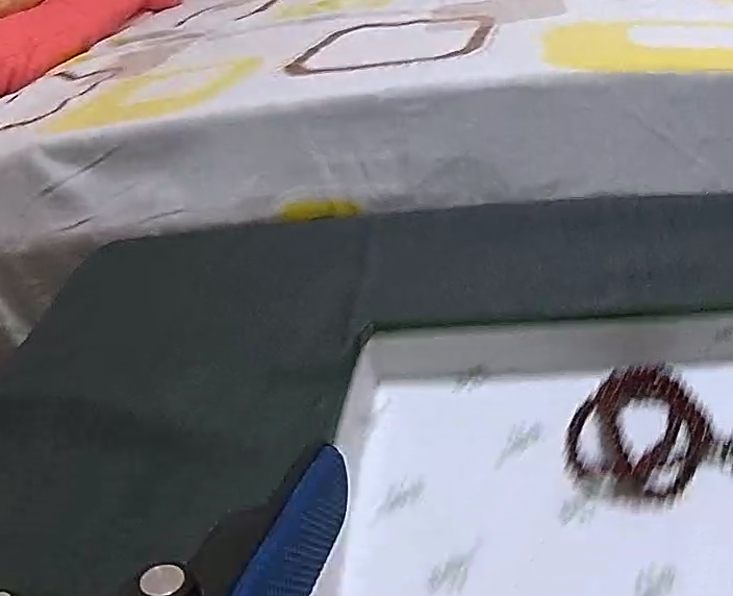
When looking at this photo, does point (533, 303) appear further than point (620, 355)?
Yes

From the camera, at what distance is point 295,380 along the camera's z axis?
1.118 ft

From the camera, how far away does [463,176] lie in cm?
50.0

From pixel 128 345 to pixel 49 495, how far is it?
5.30 inches

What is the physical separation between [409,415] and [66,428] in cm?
20.0

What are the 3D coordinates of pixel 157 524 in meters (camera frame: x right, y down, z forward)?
(-0.101, 0.101, 0.273)

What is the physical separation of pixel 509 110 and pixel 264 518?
44.0 centimetres

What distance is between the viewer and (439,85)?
1.627 ft

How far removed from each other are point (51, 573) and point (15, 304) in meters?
0.522

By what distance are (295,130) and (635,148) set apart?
0.923 ft

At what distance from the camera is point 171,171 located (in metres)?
0.577

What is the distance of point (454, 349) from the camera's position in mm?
301

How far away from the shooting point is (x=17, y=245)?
25.57 inches

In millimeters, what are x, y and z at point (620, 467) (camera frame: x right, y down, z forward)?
(101, 71, 243)

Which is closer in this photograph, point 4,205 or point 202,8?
point 4,205

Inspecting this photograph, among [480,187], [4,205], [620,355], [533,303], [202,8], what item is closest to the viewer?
[620,355]

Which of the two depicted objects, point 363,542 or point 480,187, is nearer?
point 363,542

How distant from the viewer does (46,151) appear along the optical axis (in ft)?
2.029

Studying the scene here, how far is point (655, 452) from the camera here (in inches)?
9.52

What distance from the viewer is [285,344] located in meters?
0.375

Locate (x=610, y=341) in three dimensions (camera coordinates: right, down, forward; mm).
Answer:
(112, 20, 281)

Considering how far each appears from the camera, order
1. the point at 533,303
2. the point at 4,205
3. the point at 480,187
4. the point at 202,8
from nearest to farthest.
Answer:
1. the point at 533,303
2. the point at 480,187
3. the point at 4,205
4. the point at 202,8

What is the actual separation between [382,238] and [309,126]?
12.9 centimetres
